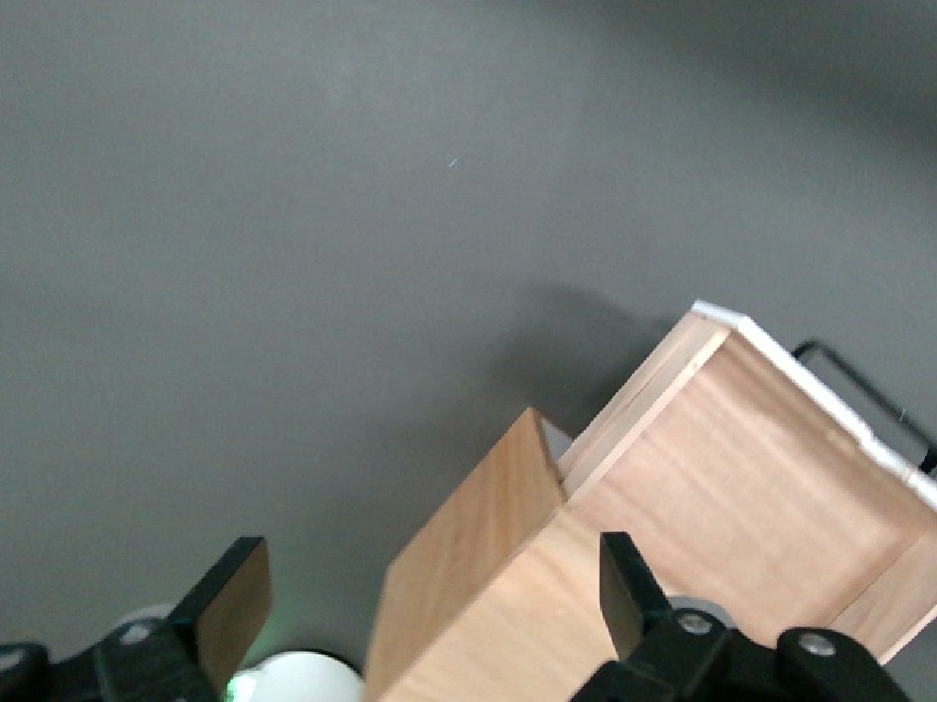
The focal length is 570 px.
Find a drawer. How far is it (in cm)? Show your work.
Position in the image: (732, 483)
Endpoints: (423, 526), (908, 467)
Apparent size = sqrt((908 - 423)^2 + (526 - 467)^2) = 489 px
True size ≈ 45.5 cm
Distance from the camera = focal length * true size / apparent size = 570 * 45.5 / 489 = 53.0 cm
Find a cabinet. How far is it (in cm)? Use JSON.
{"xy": [498, 585], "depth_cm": 41.2}
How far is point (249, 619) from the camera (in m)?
0.138
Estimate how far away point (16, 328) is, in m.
0.582
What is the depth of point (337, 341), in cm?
58.3
